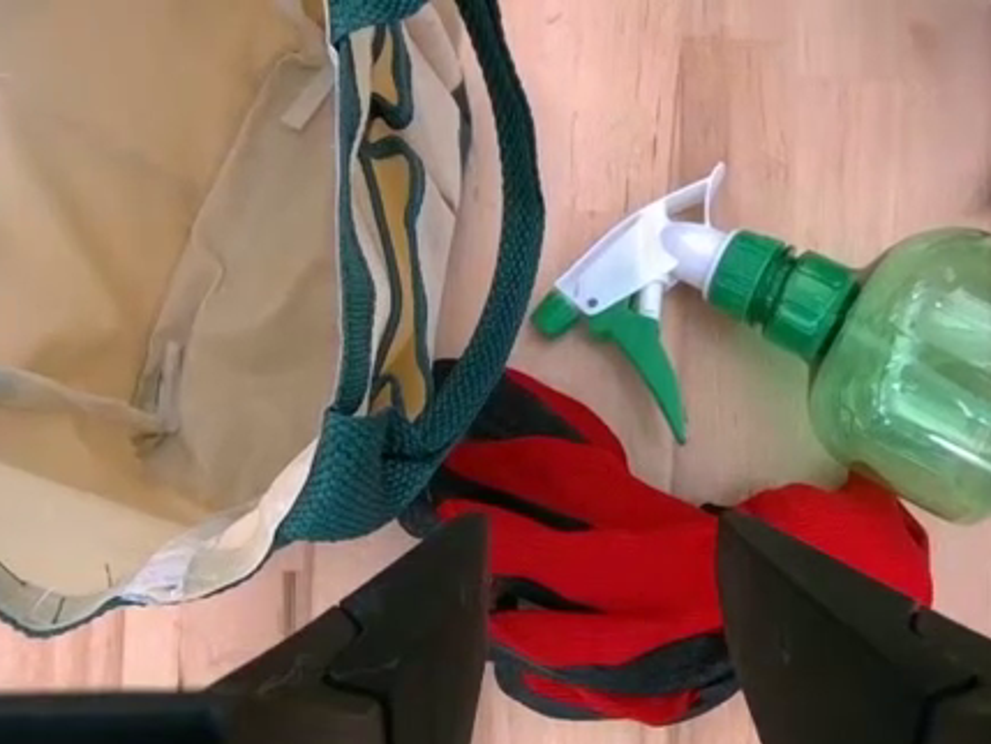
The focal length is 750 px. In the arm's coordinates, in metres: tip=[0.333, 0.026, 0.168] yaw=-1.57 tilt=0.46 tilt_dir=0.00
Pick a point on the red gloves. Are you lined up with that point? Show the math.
Red gloves: pixel (604, 555)
Spot straight below the gripper: (574, 531)
Offset right in the picture ≈ 0.009 m
Offset up in the picture ≈ -0.008 m
Picture right, in the arm's axes = (cos(yaw), sin(yaw)) = (cos(-1.57), sin(-1.57)) = (0.001, -1.000)
Picture up, in the arm's axes = (-sin(yaw), cos(yaw)) = (1.000, 0.001)
Move = offset right × picture right + offset up × picture up = 0.009 × (0.001, -1.000) + (-0.008) × (1.000, 0.001) = (-0.008, -0.009) m
Target = tip + move = (0.333, 0.026) + (-0.008, -0.009) = (0.325, 0.017) m
Distance to move = √((-0.008)² + (-0.009)²) = 0.012 m
Lined up (within 0.02 m)? 0.012 < 0.02, so yes
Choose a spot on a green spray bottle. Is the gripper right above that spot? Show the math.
Green spray bottle: pixel (927, 347)
Spot straight below the gripper: (574, 531)
Offset right in the picture ≈ 0.107 m
Offset up in the picture ≈ 0.054 m
Picture right, in the arm's axes = (cos(yaw), sin(yaw)) = (cos(-1.57), sin(-1.57)) = (0.001, -1.000)
Picture up, in the arm's axes = (-sin(yaw), cos(yaw)) = (1.000, 0.001)
Move = offset right × picture right + offset up × picture up = 0.107 × (0.001, -1.000) + 0.054 × (1.000, 0.001) = (0.054, -0.107) m
Target = tip + move = (0.333, 0.026) + (0.054, -0.107) = (0.387, -0.081) m
Distance to move = √(0.054² + (-0.107)²) = 0.120 m
Lined up (within 0.02 m)? 0.120 ≥ 0.02, so no
